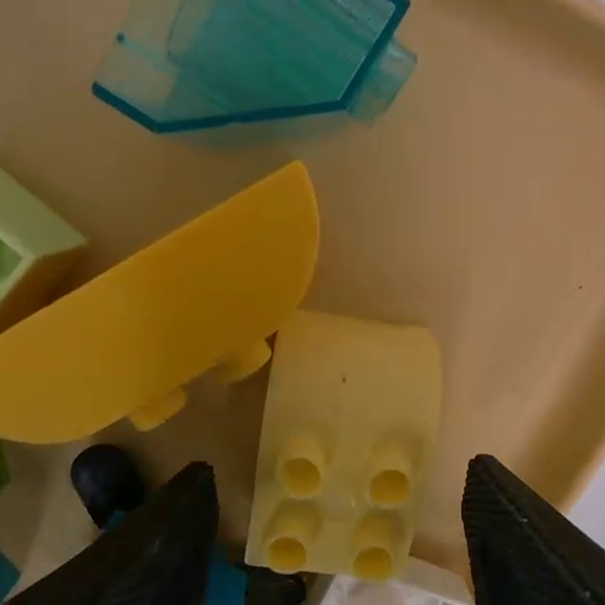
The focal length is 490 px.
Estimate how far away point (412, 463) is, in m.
0.093
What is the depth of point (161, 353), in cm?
7.4
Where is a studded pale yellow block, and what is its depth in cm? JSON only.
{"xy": [353, 380], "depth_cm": 9.4}
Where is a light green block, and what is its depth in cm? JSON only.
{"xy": [33, 219], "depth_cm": 8.6}
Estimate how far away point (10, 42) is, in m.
0.091
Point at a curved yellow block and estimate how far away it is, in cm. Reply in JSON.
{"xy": [167, 303], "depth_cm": 7.2}
